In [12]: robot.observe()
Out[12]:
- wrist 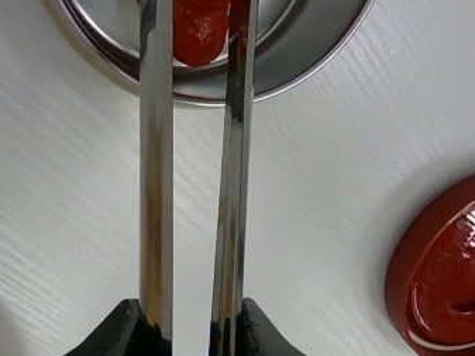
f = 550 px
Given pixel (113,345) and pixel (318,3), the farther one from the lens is pixel (318,3).
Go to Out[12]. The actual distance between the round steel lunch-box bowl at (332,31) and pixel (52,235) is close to 5.5 in.
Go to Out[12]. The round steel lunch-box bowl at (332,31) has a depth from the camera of 8.5 in.
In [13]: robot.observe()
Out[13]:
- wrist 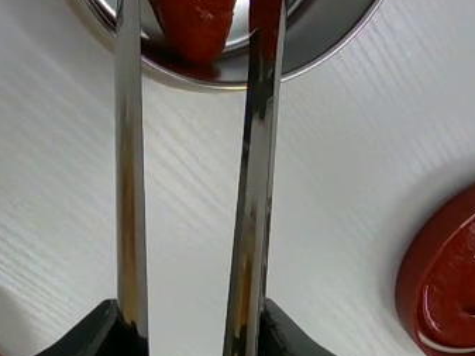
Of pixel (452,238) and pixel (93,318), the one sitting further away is pixel (452,238).
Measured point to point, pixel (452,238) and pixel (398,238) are 1.0 in apart.
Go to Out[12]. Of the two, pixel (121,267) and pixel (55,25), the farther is pixel (121,267).
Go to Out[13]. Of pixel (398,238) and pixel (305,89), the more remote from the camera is pixel (398,238).
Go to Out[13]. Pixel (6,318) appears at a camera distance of 9.4 in.
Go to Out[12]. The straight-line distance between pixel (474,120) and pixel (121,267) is 7.3 in.
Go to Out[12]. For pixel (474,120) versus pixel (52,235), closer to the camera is pixel (52,235).
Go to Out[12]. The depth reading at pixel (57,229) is 9.1 in.
